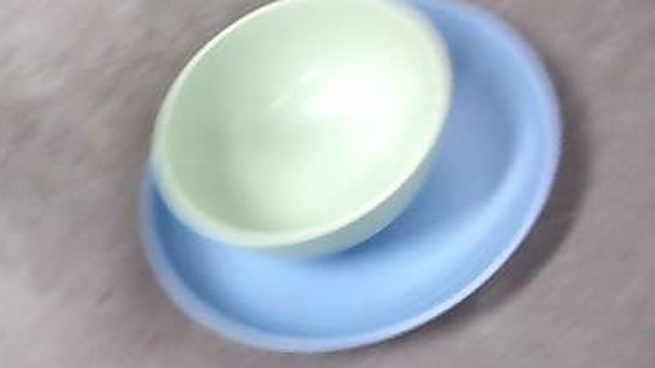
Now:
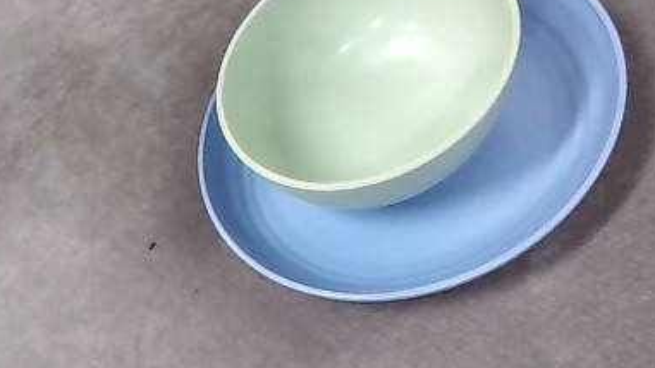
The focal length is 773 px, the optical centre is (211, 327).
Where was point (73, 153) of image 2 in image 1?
[21, 207]
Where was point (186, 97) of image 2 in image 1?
[131, 149]
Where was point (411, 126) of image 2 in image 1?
[355, 171]
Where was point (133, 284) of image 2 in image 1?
[87, 338]
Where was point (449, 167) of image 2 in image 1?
[393, 213]
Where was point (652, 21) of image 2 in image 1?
[580, 62]
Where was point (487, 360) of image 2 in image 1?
out of view
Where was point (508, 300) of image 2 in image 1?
[458, 340]
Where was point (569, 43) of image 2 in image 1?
[502, 87]
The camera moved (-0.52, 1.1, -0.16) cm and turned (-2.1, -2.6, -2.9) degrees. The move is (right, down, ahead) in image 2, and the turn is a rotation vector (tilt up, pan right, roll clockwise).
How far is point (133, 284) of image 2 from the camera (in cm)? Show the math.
Same point in image 1: (87, 338)
Lens distortion: small
Corrected for the turn = (87, 338) rotated by (2.1, 2.6, 2.9) degrees = (123, 304)
Parallax in y = 304 - 284 = 20 px
Pixels from centre = 304 - 327 = -23 px
Depth = (focal length · move down - pixels from centre · move ahead) / parallax = (773 · 1.1 - (-23) · (-0.16)) / 20 = (850.3 - 3.68) / 20 = 846.62 / 20 = 42.3 cm
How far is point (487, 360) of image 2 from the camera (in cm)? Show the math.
Same point in image 1: out of view, so can't triangulate
Depth ≈ 33.3 cm
